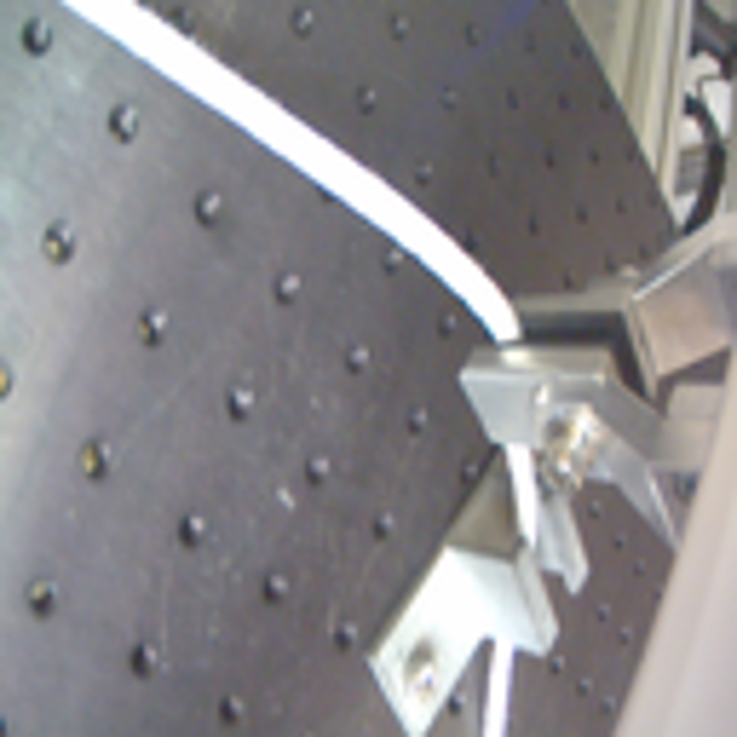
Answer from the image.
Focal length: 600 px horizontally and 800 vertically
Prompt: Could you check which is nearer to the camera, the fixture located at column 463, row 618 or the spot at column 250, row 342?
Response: The spot at column 250, row 342

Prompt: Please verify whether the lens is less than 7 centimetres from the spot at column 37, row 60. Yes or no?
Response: No

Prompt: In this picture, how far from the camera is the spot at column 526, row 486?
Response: 16.9 centimetres

